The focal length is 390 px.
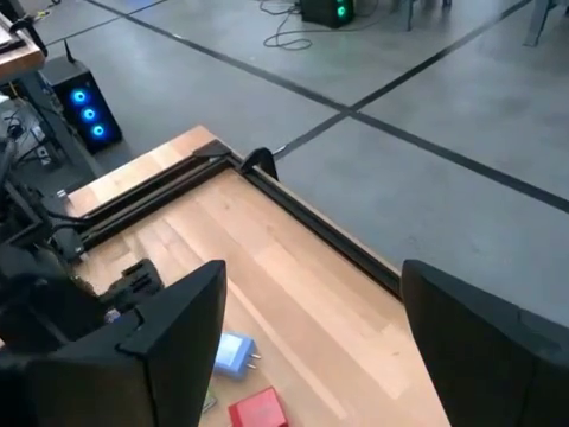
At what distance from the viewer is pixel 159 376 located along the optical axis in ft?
0.208

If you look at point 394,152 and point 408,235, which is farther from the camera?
point 394,152

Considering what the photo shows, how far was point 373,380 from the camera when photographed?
1.452 feet

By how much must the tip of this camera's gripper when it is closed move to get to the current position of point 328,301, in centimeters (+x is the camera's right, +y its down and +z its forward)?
(5.0, 10.2, 41.4)

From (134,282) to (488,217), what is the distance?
1.634 meters

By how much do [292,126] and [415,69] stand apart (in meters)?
1.019

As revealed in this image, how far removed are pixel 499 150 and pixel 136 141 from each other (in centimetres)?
216.5

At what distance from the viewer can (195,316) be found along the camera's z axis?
7.9cm

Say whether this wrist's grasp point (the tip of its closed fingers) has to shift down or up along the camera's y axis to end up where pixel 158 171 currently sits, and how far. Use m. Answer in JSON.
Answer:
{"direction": "up", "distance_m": 0.105}

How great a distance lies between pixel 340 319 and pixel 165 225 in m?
0.354

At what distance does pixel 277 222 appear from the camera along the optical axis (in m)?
0.641

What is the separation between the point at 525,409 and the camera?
6.1 cm

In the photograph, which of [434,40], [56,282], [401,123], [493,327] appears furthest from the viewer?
[434,40]

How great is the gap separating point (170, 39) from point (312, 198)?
9.287ft

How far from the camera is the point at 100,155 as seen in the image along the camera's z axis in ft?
8.169

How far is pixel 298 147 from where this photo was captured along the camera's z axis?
2.234 m

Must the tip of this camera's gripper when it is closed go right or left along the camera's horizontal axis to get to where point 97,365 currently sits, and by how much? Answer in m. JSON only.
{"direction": "left", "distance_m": 0.033}

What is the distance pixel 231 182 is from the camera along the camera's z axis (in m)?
0.735

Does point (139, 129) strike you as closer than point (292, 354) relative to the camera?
No

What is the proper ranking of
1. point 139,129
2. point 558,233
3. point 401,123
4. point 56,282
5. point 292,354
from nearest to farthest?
point 56,282, point 292,354, point 558,233, point 401,123, point 139,129

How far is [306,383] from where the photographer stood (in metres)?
0.452

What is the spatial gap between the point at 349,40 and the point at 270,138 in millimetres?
1407

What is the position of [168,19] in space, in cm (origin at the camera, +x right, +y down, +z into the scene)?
(-129.9, -217.8, 427.6)

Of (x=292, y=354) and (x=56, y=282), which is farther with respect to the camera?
(x=292, y=354)

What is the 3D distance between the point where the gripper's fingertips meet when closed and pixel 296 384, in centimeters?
39.0

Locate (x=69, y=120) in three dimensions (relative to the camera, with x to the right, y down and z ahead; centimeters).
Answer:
(-131.6, -56.9, 232.7)

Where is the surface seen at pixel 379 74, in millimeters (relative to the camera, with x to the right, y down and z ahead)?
(672, -984, 2704)
